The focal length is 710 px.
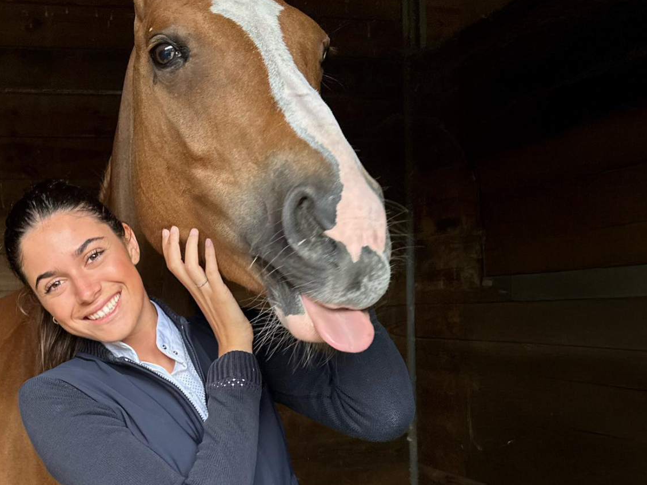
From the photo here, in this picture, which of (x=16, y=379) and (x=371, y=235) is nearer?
(x=371, y=235)

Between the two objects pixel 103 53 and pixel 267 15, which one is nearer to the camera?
pixel 267 15

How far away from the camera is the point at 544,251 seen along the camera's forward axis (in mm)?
2482

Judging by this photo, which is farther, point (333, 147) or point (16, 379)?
point (16, 379)

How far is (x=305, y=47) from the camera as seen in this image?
4.27ft

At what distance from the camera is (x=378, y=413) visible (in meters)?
1.36

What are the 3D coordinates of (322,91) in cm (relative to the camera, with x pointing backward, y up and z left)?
(-337, 71, 1)

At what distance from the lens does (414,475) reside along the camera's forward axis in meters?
3.47

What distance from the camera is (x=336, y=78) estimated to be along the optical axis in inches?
132

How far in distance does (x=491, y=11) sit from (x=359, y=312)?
6.48 ft

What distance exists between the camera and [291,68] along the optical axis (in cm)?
118

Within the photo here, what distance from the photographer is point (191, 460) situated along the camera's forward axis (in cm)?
115

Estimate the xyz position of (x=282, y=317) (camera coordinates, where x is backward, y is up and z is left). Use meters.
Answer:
(-1.13, -0.12, 0.07)

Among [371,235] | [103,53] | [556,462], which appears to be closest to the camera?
[371,235]

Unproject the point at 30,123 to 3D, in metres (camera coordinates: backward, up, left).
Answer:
(-2.95, 0.51, 1.25)

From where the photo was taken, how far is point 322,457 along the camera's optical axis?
132 inches

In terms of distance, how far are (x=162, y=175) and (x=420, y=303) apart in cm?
217

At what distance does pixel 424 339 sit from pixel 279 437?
2.01m

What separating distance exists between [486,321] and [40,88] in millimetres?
2079

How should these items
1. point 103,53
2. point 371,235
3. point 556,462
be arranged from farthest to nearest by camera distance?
point 103,53 > point 556,462 > point 371,235

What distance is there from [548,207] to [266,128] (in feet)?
5.12

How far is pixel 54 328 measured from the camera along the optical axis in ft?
4.47

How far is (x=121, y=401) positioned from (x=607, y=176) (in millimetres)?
1607
